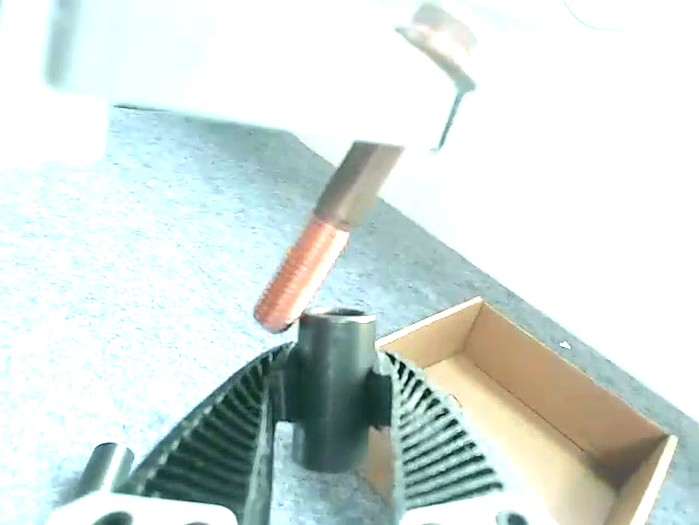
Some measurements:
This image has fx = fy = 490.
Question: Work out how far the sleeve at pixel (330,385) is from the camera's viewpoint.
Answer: 0.113 m

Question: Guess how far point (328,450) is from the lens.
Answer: 0.114 m

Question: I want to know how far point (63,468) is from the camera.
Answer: 0.222 m

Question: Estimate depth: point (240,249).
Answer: 0.430 m

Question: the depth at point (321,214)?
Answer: 0.110 m

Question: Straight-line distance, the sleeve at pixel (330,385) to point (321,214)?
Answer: 0.039 m

